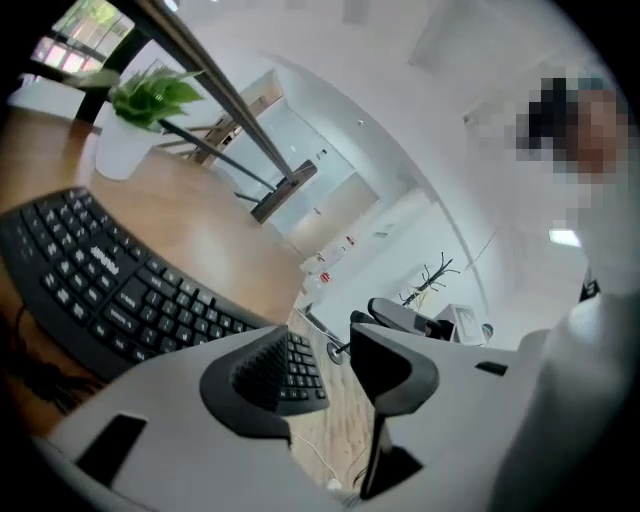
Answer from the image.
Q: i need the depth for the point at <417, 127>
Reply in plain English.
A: Somewhere near 1.33 m.
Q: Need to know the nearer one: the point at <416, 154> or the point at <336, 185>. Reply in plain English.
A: The point at <416, 154> is closer to the camera.
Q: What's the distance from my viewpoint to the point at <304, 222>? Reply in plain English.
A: Approximately 3.35 m.
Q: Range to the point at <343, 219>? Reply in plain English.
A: Roughly 3.30 m from the viewpoint.
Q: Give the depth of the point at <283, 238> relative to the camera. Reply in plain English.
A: The camera is 3.36 m from the point at <283, 238>.
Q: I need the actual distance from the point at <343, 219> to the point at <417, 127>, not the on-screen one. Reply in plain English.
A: 2.22 m
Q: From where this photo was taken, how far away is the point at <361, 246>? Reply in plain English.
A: 2.34 m or so.
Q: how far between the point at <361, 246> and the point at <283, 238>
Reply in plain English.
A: Around 1.81 m, point to point.
